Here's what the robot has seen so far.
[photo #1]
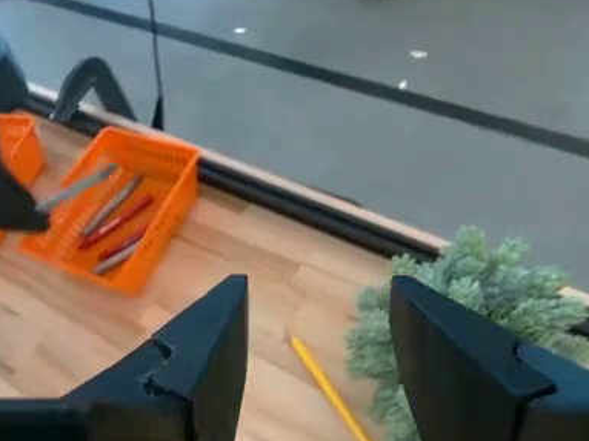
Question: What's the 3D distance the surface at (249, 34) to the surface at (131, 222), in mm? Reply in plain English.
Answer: Best guess: 1668 mm.

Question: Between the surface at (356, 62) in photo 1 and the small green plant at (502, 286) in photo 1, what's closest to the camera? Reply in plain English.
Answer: The small green plant at (502, 286) in photo 1, I think.

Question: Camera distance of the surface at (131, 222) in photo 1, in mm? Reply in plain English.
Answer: It's 498 mm away.

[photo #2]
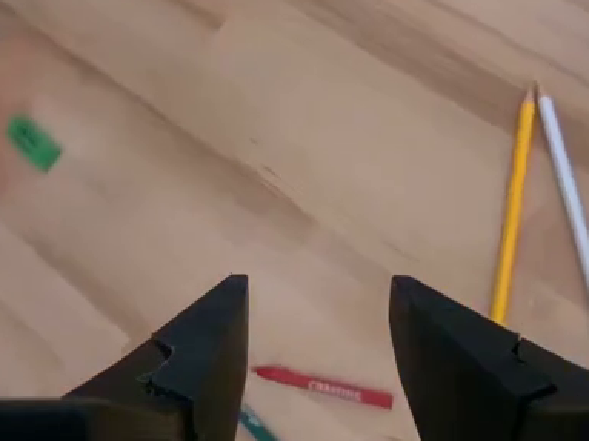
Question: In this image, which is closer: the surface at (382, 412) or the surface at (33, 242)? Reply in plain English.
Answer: I'd say the surface at (382, 412).

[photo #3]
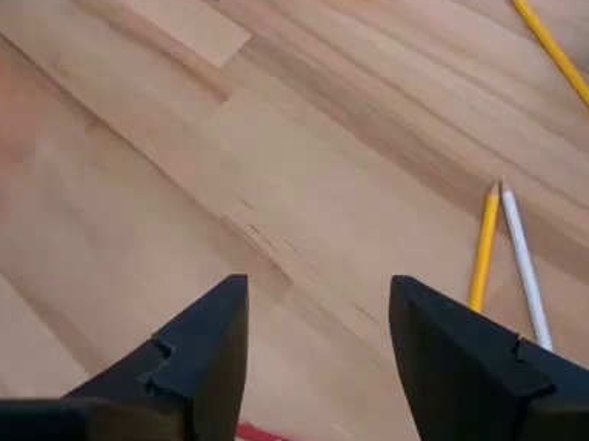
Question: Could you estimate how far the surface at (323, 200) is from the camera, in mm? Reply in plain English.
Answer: About 358 mm from the camera.

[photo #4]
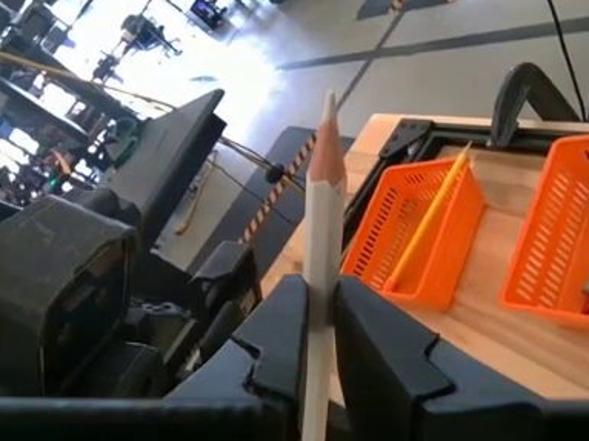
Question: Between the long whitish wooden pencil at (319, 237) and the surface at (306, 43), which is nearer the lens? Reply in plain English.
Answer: The long whitish wooden pencil at (319, 237) sits closer.

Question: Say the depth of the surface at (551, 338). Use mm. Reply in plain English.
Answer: About 388 mm from the camera.

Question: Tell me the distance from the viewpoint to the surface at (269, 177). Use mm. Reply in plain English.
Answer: 1453 mm.

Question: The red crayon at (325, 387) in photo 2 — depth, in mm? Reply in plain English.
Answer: The depth is 308 mm.

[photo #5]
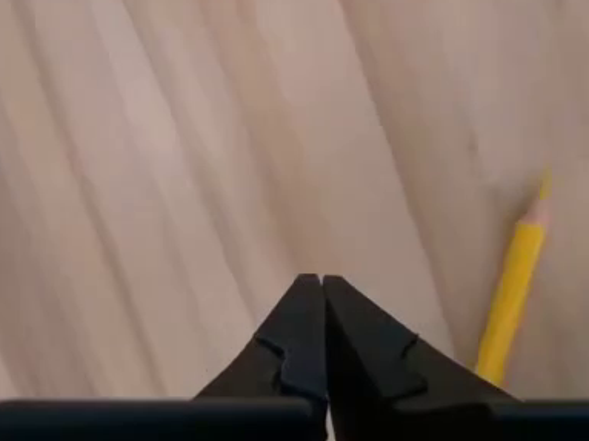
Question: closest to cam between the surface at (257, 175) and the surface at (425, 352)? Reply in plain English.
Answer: That's the surface at (425, 352).

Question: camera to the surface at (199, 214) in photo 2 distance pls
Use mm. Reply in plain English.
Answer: Approximately 341 mm.

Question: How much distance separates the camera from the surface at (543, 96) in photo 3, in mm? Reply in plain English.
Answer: It's roughly 365 mm from the lens.

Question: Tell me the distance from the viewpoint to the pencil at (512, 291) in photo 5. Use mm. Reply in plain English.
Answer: The camera is 144 mm from the pencil at (512, 291) in photo 5.

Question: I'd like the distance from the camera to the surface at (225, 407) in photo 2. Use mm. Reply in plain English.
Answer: I'd say 81 mm.

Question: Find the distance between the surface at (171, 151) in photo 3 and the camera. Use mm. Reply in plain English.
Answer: Maybe 385 mm.

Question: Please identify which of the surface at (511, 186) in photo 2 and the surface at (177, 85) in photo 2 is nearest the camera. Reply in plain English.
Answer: The nearer one is the surface at (511, 186) in photo 2.

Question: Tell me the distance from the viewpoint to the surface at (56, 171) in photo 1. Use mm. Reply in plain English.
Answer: Maybe 546 mm.

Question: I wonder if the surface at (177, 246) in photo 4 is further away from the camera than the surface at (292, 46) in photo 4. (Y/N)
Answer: N.

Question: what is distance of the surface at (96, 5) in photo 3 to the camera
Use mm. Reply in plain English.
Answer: Close to 443 mm.

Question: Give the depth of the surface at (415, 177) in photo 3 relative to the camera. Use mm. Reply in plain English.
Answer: It's 356 mm away.

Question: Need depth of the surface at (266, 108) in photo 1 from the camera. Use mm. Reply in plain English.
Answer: Roughly 1743 mm.

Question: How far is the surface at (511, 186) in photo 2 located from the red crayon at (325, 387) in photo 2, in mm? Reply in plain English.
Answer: The distance is about 164 mm.

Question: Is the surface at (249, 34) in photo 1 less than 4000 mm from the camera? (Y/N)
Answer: Y.

